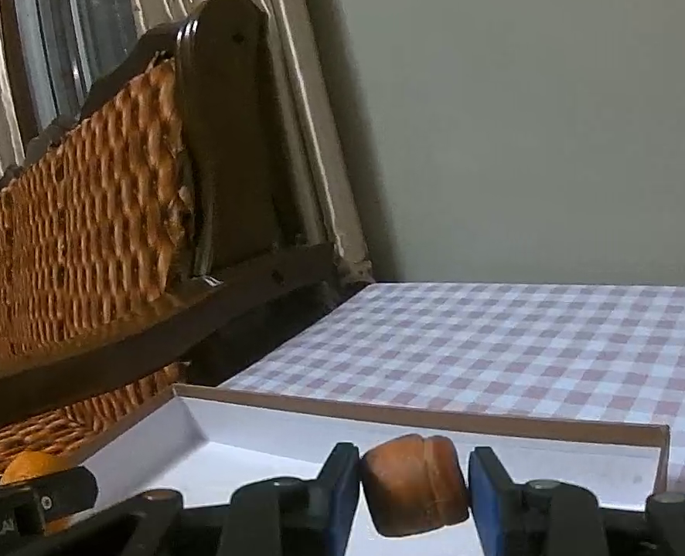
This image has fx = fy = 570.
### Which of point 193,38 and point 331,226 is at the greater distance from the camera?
Point 331,226.

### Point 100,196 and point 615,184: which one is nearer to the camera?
Point 615,184.

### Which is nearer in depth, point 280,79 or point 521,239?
Point 521,239.

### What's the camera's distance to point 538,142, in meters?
About 0.542 m.

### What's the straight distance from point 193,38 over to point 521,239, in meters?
About 0.434 m.

